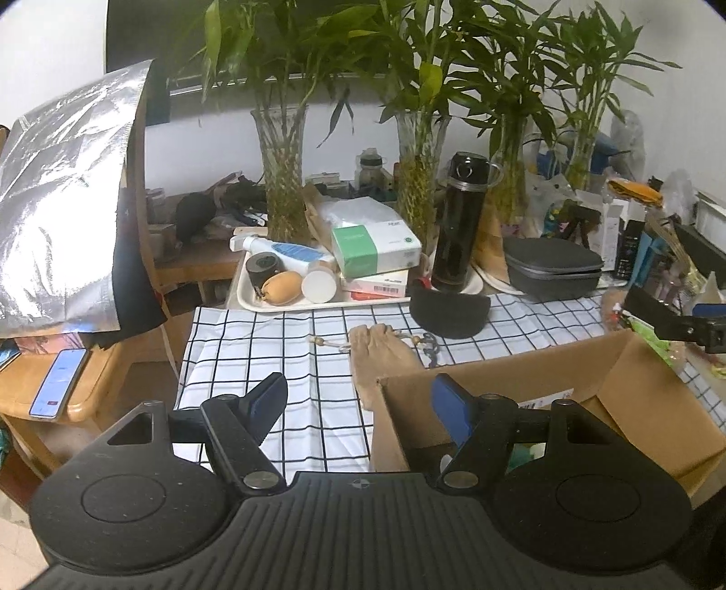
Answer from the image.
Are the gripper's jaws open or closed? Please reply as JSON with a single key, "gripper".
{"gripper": "open"}
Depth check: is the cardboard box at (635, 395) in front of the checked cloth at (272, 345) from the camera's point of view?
yes
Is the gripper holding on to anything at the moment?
No, nothing is held between its fingers.
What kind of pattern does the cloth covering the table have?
It has a grid of dark lines on a white background.
